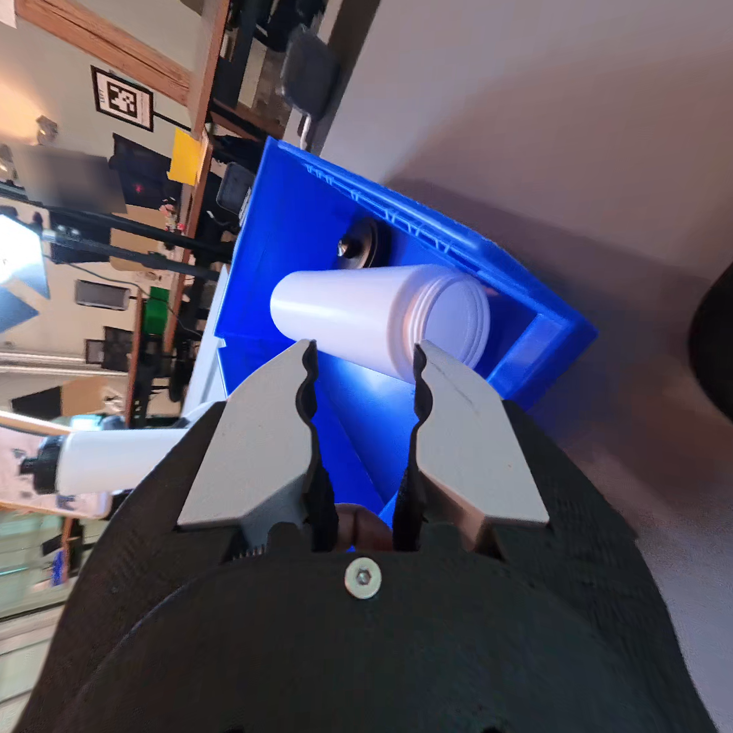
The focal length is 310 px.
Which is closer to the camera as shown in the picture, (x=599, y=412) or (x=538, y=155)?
(x=599, y=412)

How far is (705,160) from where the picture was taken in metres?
0.130

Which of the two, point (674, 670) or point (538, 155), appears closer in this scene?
point (674, 670)

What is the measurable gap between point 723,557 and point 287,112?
11.462ft

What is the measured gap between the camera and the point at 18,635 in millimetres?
3963

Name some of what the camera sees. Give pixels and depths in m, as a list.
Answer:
- blue bin (301, 222): 0.323 m
- white bottle (357, 313): 0.182 m
- dark lid (363, 246): 0.280 m

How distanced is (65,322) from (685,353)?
5.963 metres

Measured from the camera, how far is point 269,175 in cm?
28.8

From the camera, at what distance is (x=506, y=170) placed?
0.202 metres

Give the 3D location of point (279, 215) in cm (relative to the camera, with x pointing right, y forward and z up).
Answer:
(-8.8, 31.1, 15.2)

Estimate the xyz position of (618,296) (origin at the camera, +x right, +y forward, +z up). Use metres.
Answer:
(0.121, 0.148, 0.033)

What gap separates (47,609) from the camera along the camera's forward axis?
12.040 feet

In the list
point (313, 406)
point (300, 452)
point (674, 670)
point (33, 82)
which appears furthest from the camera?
point (33, 82)

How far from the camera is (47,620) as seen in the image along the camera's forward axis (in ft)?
13.337

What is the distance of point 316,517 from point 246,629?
68 millimetres

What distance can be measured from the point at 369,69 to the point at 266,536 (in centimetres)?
46.8

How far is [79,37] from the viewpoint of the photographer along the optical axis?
1.646 meters

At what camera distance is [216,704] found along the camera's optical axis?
0.124 feet
